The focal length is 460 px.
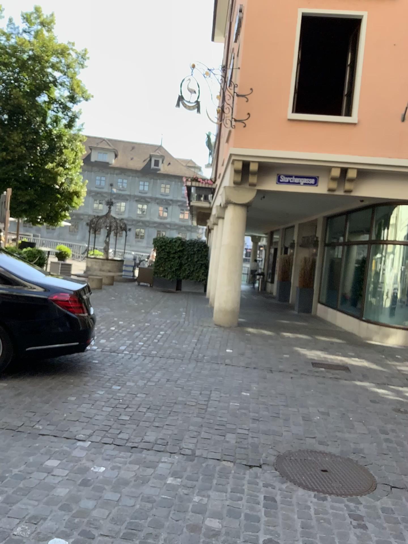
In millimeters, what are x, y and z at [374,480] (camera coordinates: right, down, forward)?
(1216, 1509, 3283)

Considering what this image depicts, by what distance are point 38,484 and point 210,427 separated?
5.18ft

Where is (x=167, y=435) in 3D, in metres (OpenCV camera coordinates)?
(-0.30, 1.34, 3.71)

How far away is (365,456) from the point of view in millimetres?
3668

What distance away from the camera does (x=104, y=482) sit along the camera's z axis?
9.47 feet

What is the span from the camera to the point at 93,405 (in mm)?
4246

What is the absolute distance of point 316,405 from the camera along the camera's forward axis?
469cm

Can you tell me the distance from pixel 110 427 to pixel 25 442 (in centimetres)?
68

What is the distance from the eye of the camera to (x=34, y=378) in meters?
4.90

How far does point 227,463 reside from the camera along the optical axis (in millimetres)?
3316

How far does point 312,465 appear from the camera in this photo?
11.3 feet

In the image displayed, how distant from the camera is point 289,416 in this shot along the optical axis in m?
4.36

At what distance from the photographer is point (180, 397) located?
15.3ft

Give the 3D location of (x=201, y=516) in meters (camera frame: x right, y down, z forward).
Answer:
(-0.02, 1.40, 2.61)
